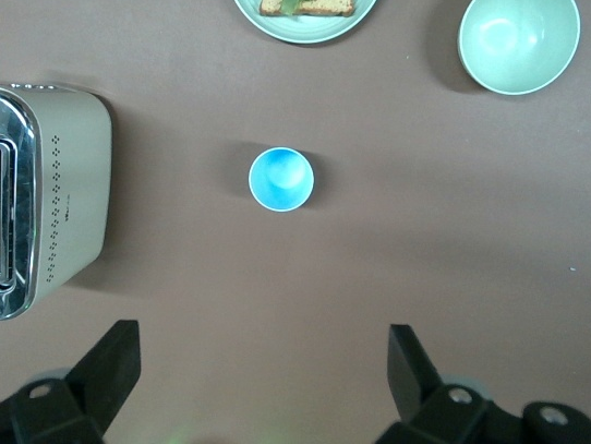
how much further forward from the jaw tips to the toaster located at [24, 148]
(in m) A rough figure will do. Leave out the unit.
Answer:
0.25
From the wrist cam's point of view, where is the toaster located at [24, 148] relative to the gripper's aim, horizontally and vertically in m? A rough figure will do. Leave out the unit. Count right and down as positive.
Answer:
-0.25, -0.08
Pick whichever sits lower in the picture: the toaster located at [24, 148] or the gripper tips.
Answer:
the gripper tips
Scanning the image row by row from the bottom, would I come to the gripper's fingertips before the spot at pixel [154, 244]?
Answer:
yes
